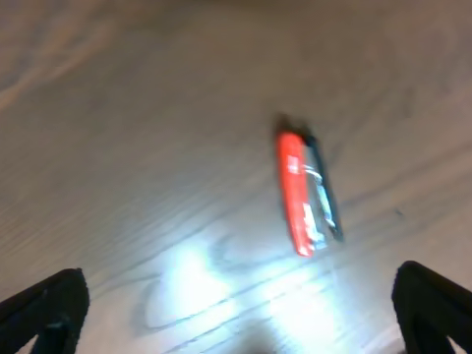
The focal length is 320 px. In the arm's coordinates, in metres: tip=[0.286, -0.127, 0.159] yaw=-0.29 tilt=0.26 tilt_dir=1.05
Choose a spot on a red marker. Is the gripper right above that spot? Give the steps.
Red marker: pixel (296, 197)
Spot straight below the gripper: (224, 182)
Offset right in the picture ≈ 0.055 m
Offset up in the picture ≈ -0.007 m
Picture right, in the arm's axes = (cos(yaw), sin(yaw)) = (cos(-0.29), sin(-0.29)) = (0.958, -0.286)
Picture up, in the arm's axes = (-sin(yaw), cos(yaw)) = (0.286, 0.958)
Move = offset right × picture right + offset up × picture up = 0.055 × (0.958, -0.286) + (-0.007) × (0.286, 0.958) = (0.051, -0.022) m
Goal = tip + move = (0.286, -0.127) + (0.051, -0.022) = (0.337, -0.149) m
Distance to move = √(0.051² + (-0.022)²) = 0.056 m
Lined up (within 0.02 m)? 0.056 ≥ 0.02, so no
